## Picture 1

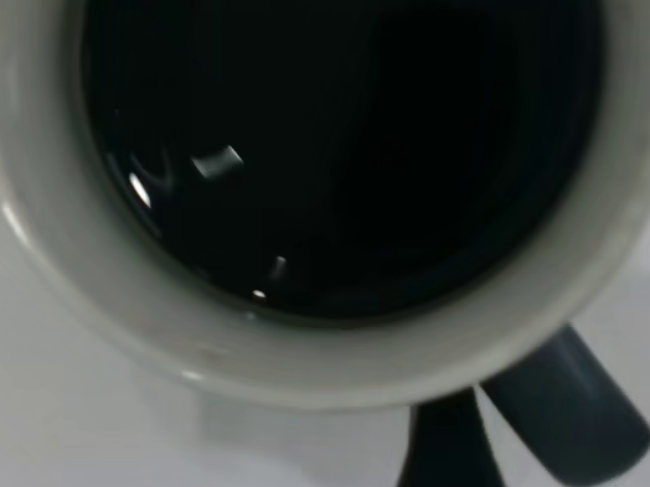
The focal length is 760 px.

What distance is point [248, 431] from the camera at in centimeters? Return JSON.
{"estimate_cm": 21.4}
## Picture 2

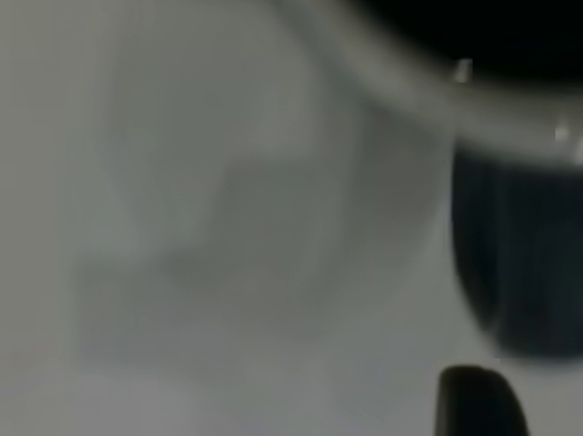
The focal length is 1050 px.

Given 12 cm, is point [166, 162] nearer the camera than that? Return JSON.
{"estimate": false}
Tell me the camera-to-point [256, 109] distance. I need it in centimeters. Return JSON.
{"estimate_cm": 22.0}
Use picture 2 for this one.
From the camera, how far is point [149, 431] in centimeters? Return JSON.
{"estimate_cm": 24.3}
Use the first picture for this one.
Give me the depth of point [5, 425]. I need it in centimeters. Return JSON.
{"estimate_cm": 22.0}
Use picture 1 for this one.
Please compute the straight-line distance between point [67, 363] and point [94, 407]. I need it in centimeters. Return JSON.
{"estimate_cm": 1.5}
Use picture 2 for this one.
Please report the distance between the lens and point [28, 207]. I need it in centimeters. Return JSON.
{"estimate_cm": 22.9}
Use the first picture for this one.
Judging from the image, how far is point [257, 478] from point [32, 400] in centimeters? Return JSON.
{"estimate_cm": 6.8}
